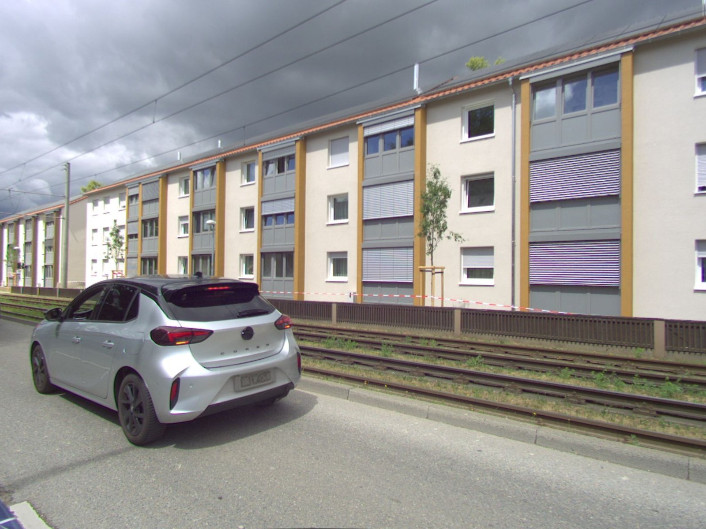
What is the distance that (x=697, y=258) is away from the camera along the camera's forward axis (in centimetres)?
1298

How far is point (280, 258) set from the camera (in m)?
24.2

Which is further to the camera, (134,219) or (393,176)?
(134,219)

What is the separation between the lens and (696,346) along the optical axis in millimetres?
8431

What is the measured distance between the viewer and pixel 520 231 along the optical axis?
15767 mm

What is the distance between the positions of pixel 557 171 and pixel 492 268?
384 cm

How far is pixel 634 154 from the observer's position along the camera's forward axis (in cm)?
1384

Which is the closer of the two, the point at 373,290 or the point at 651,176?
the point at 651,176

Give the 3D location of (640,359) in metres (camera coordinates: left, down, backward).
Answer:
(-5.47, 1.77, -8.86)

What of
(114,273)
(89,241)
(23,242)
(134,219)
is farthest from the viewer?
(23,242)

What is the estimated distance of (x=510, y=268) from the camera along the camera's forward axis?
15933 mm

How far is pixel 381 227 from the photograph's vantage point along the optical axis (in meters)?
18.8

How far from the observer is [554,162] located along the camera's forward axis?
14756 millimetres

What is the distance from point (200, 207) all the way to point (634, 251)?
22425 mm

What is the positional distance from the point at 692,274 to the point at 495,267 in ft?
17.8

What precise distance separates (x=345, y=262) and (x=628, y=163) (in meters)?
11.8

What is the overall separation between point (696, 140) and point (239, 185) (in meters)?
20.3

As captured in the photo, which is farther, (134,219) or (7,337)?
(134,219)

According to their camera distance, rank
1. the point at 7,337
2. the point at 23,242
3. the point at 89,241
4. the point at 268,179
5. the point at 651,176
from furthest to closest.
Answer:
1. the point at 23,242
2. the point at 89,241
3. the point at 268,179
4. the point at 651,176
5. the point at 7,337

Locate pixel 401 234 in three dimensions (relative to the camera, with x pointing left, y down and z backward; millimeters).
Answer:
(-1962, -1173, -18149)

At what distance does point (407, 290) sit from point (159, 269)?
19.5m

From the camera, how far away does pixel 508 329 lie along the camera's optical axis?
10401mm

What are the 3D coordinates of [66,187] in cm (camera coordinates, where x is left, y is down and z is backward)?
(2246, -588, -3288)
